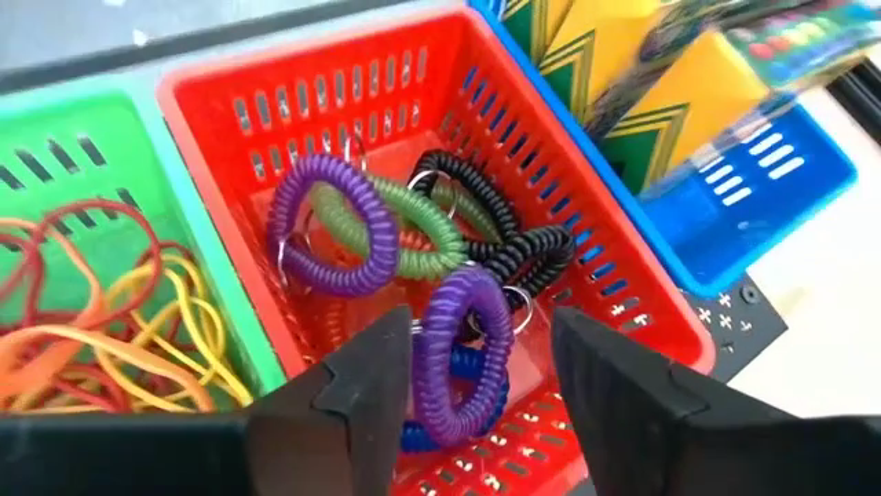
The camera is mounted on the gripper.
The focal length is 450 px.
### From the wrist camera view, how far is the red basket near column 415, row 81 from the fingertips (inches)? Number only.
4.5

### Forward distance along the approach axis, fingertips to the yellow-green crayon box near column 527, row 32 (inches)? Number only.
3.9

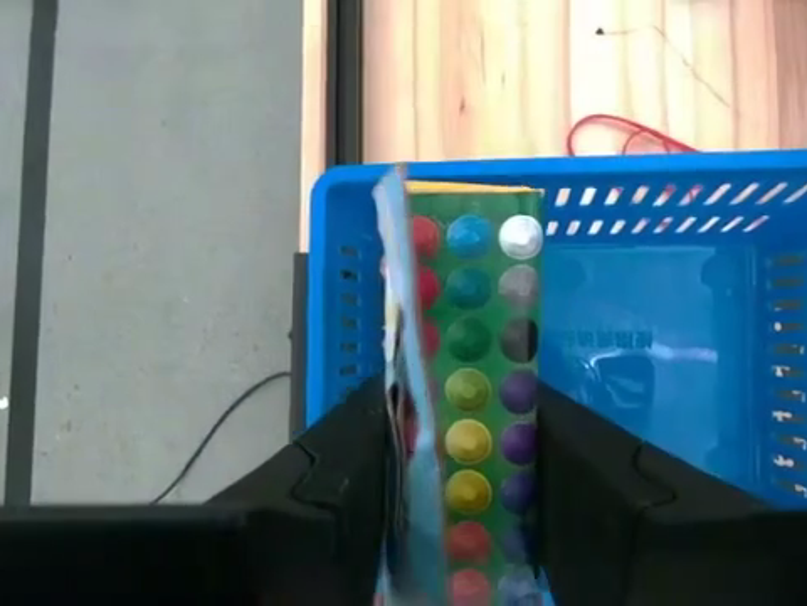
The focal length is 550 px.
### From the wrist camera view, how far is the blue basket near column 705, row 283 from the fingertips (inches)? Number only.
4.8

